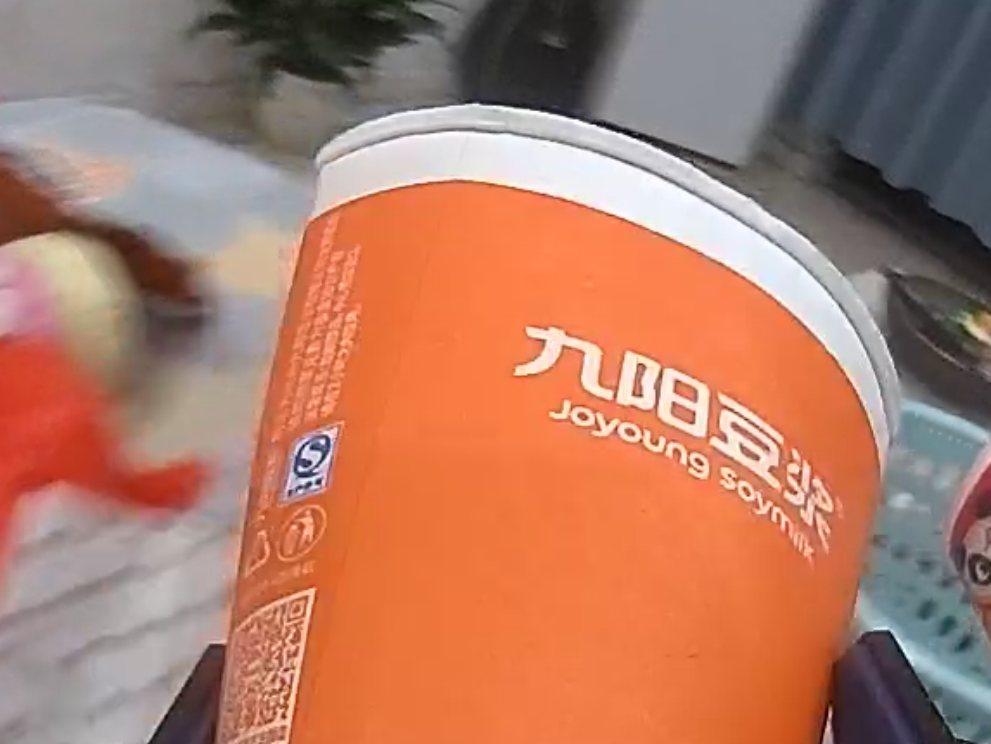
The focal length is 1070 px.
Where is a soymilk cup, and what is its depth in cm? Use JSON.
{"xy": [540, 582], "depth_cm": 9.1}
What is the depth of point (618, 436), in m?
0.098
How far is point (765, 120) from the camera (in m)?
2.856
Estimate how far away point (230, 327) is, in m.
0.343
